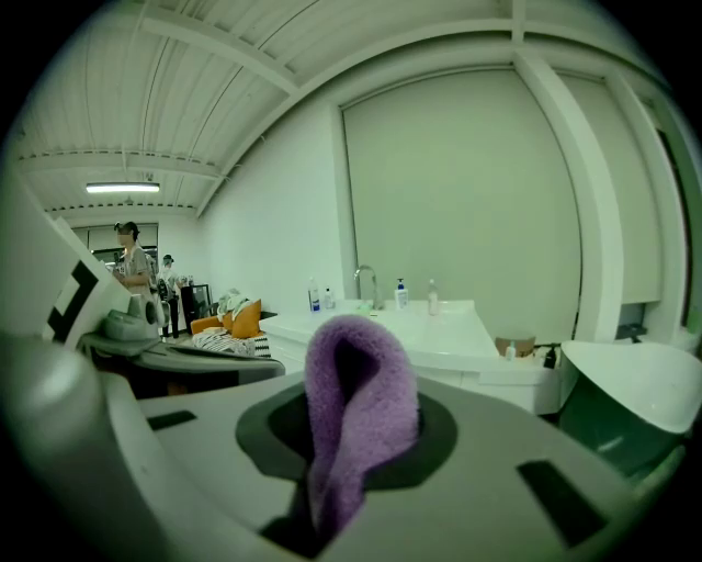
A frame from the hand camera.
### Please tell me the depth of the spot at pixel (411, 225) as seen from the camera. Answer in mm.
About 1010 mm.

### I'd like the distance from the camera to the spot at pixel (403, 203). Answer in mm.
About 1016 mm.

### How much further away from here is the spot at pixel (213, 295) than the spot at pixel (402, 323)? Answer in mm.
About 2076 mm.

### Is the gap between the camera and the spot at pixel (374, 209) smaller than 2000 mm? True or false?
True.

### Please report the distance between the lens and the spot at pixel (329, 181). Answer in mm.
About 1077 mm.

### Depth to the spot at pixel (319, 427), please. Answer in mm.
About 62 mm.

